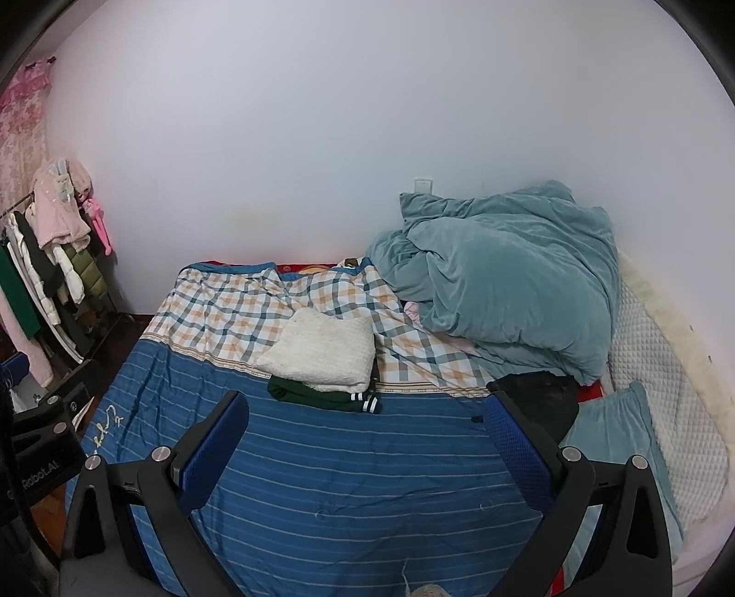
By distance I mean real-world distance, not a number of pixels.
[INFO] the spot at pixel 407,465 to the spot at pixel 354,289 dist: 32.5 in
[INFO] closer to camera (the spot at pixel 514,233 vs the spot at pixel 357,200): the spot at pixel 514,233
[INFO] the spot at pixel 373,98 distance from viewpoint: 41.5 in
[INFO] farther one between the spot at pixel 354,289 and the spot at pixel 262,248: the spot at pixel 262,248
[INFO] estimated 3D distance, the spot at pixel 262,248 to the spot at pixel 544,418: 64.7 in
[INFO] estimated 3D distance, the spot at pixel 373,98 to the spot at pixel 357,200: 21.7 in
